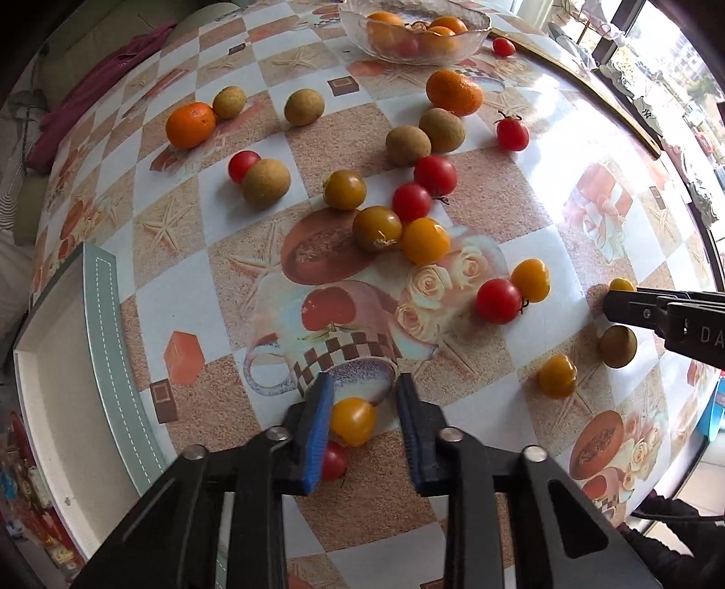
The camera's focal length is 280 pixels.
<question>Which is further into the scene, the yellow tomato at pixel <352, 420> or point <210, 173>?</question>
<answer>point <210, 173></answer>
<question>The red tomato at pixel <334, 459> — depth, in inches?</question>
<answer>4.3 inches</answer>
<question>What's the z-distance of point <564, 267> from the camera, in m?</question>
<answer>0.132 metres</answer>
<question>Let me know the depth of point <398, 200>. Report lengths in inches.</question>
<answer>4.9 inches</answer>
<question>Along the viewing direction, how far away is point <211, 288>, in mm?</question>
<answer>137 millimetres</answer>
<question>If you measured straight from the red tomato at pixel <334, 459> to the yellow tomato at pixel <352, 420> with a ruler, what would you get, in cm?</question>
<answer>2.1 centimetres</answer>
